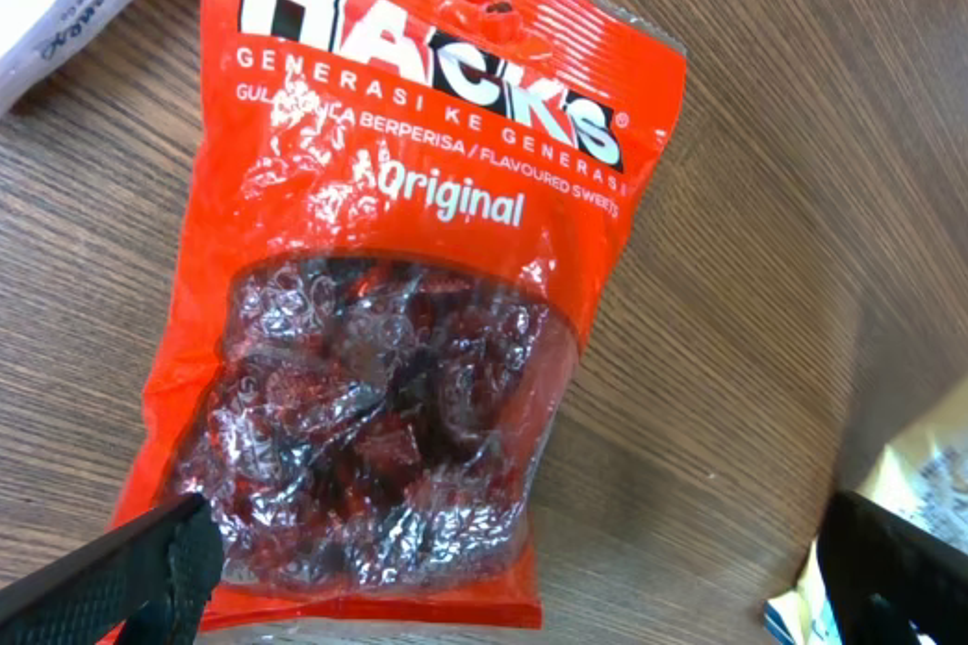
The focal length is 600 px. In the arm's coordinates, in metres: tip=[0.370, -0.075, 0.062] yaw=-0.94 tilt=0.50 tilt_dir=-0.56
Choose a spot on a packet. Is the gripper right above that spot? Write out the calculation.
Packet: at (442, 110)
Where the gripper would land: (435, 428)
Gap right in the image ≈ 0.004 m
Gap up in the image ≈ 0.064 m
Image right, in the arm's axes = (cos(yaw), sin(yaw)) = (cos(-0.94), sin(-0.94)) = (0.590, -0.808)
Image up, in the arm's axes = (-sin(yaw), cos(yaw)) = (0.808, 0.590)
Move = gap right × image right + gap up × image up = 0.004 × (0.590, -0.808) + 0.064 × (0.808, 0.590) = (0.054, 0.035) m
Goal = tip + move = (0.370, -0.075) + (0.054, 0.035) = (0.424, -0.040) m
Length of the move = √(0.054² + 0.035²) = 0.064 m
Lined up (within 0.02 m)? 0.064 ≥ 0.02, so no
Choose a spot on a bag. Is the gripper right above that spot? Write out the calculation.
Bag: at (10, 25)
Where the gripper would land: (435, 428)
Gap right in the image ≈ -0.060 m
Gap up in the image ≈ 0.074 m
Image right, in the arm's axes = (cos(yaw), sin(yaw)) = (cos(-0.94), sin(-0.94)) = (0.590, -0.808)
Image up, in the arm's axes = (-sin(yaw), cos(yaw)) = (0.808, 0.590)
Move = gap right × image right + gap up × image up = -0.060 × (0.590, -0.808) + 0.074 × (0.808, 0.590) = (0.024, 0.092) m
Goal = tip + move = (0.370, -0.075) + (0.024, 0.092) = (0.394, 0.017) m
Length of the move = √(0.024² + 0.092²) = 0.095 m
Lined up (within 0.02 m)? 0.095 ≥ 0.02, so no
